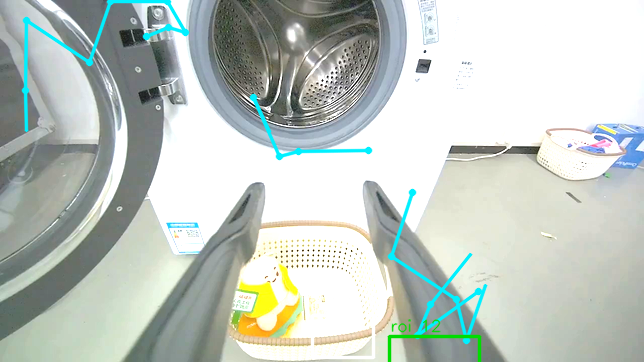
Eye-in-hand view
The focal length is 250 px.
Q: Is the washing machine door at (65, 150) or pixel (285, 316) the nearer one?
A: the washing machine door at (65, 150)
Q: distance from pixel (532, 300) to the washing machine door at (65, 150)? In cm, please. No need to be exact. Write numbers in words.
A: ninety-four centimetres
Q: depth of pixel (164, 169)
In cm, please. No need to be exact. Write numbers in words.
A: forty-six centimetres
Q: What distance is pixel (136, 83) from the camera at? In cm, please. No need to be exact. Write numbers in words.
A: thirty-one centimetres
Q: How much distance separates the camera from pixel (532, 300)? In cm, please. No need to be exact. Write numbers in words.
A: fifty-eight centimetres
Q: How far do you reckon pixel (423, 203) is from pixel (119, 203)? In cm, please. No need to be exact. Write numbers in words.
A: fifty-seven centimetres
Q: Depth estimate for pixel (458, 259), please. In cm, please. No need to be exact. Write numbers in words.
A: sixty-seven centimetres
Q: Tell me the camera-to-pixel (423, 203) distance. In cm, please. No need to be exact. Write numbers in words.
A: fifty-seven centimetres
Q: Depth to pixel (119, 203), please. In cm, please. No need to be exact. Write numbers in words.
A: thirty-three centimetres
